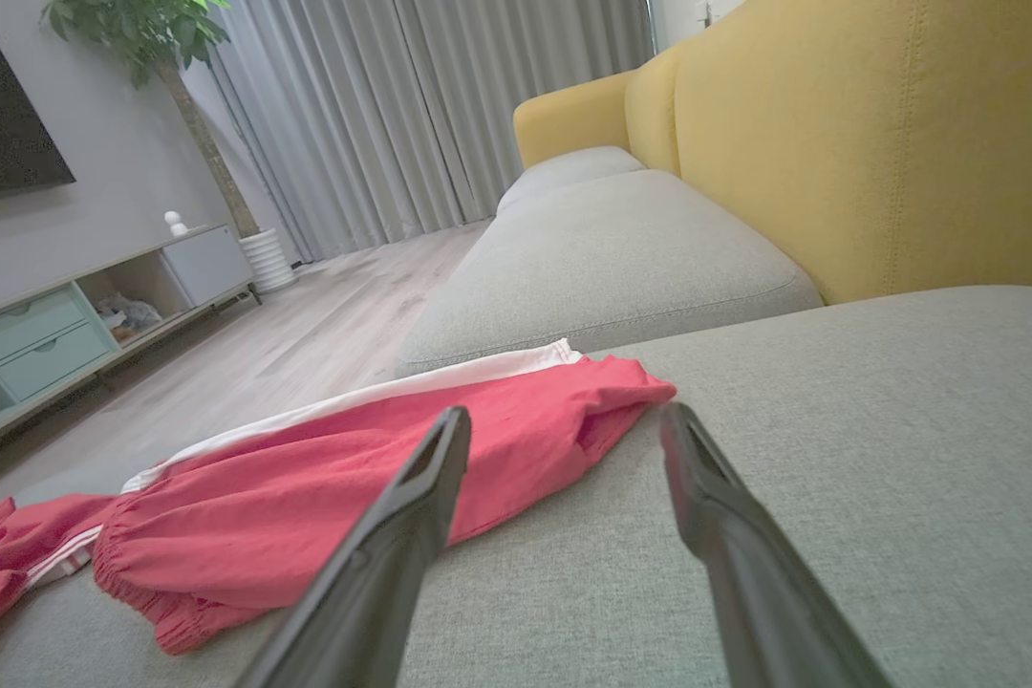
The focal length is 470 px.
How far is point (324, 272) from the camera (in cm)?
318.7
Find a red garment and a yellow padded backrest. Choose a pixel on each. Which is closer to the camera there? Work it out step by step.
Red garment: pixel (217, 543), depth ≈ 21.1 cm
Yellow padded backrest: pixel (926, 135), depth ≈ 41.5 cm
Compare the depths: 21.1 < 41.5
Answer: red garment
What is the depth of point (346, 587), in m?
0.066
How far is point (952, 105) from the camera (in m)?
0.396
